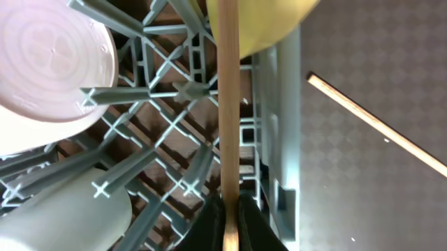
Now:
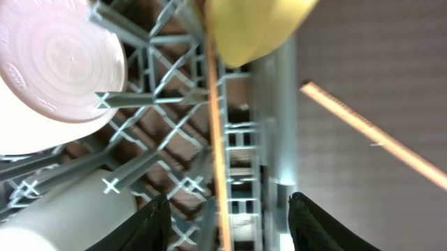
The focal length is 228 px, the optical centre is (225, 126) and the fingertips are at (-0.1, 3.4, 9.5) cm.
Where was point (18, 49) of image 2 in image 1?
out of view
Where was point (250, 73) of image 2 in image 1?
[251, 66]
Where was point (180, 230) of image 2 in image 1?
[178, 230]
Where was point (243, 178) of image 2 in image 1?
[244, 176]
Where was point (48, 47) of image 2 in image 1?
[24, 38]
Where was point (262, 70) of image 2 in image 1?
[264, 62]
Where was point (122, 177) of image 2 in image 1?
[114, 180]
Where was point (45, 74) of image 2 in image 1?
[22, 68]
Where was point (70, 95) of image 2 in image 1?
[53, 91]
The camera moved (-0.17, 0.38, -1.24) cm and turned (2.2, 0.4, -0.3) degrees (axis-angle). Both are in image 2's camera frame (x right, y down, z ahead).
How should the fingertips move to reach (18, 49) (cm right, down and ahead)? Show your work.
Same point in image 1: out of view, so can't triangulate
Estimated depth ≈ 10.9 cm
Right of the camera = (x - centre x) * depth / focal length = (18 - 225) * 10.9 / 228 = -9.9 cm
Down from the camera = (y - centre y) * depth / focal length = (49 - 126) * 10.9 / 228 = -3.7 cm
Offset = (right, down, depth) - fingertips = (-9.9, -3.7, 10.9) - (-0.1, 3.4, 9.5) = (-9.8, -7.1, 1.4) cm
Between the fingers? no
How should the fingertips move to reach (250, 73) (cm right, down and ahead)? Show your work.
Same point in image 1: (251, 66)
Lens distortion: small
Without the rotation = (251, 66) rotated by (-2.2, -0.4, 0.3) degrees = (249, 75)
Parallax in y = 75 - 73 = 2 px, too small to triangulate
Estimated depth ≈ 20.8 cm
Right of the camera = (x - centre x) * depth / focal length = (250 - 225) * 20.8 / 228 = 2.3 cm
Down from the camera = (y - centre y) * depth / focal length = (73 - 126) * 20.8 / 228 = -4.8 cm
Offset = (right, down, depth) - fingertips = (2.3, -4.8, 20.8) - (-0.1, 3.4, 9.5) = (2.4, -8.2, 11.3) cm
Between the fingers? no
